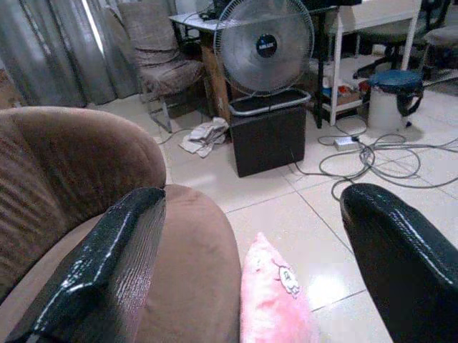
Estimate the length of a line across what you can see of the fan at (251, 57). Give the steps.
Physical size ≈ 41.4 cm
Endpoints: (216, 57), (309, 57)
Apparent size = 309 - 216 = 93 px
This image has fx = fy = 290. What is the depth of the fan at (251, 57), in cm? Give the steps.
Distance = focal length · physical size / apparent size = 290 · 41.4 / 93 = 129.1 cm
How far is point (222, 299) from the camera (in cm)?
57.9
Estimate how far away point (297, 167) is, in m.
1.470
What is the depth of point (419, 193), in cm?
120.8
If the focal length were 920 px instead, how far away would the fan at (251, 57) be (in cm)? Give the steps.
Distance = focal length · physical size / apparent size = 920 · 41.4 / 93 = 409.5 cm
